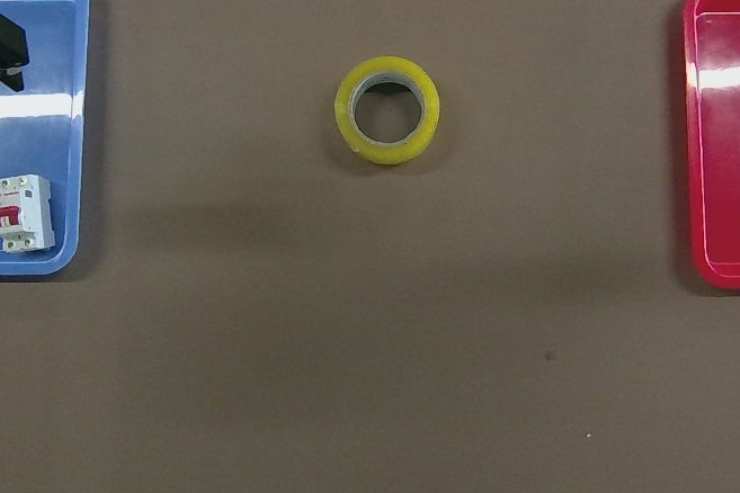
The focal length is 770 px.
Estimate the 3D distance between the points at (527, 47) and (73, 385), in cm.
61.5
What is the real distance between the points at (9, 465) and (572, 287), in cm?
62.8
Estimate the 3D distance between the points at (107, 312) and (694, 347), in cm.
63.9
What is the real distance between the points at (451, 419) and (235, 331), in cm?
25.1
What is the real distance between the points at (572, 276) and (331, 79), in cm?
34.6
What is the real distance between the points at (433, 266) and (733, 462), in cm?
37.9
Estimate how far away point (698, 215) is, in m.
0.824
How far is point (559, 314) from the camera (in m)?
0.840
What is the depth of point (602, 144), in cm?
85.5
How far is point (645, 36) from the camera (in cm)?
87.6
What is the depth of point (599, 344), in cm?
83.9
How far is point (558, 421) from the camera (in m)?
0.824
